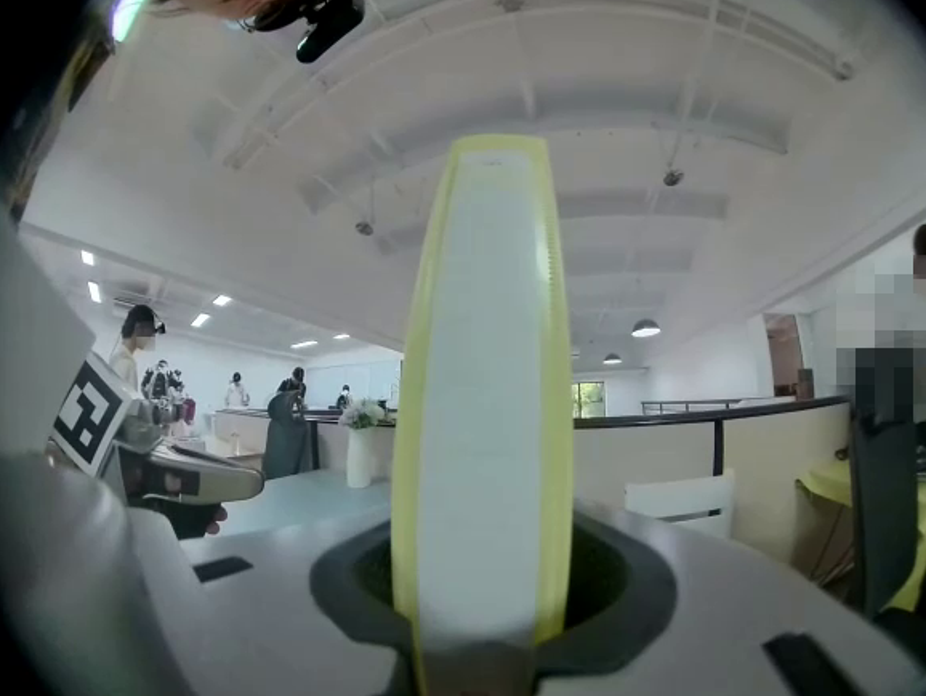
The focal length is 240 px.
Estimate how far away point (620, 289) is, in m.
4.414
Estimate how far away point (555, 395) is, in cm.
6.1
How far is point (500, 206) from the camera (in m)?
0.077
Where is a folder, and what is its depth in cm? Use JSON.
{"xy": [478, 374], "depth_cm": 6.2}
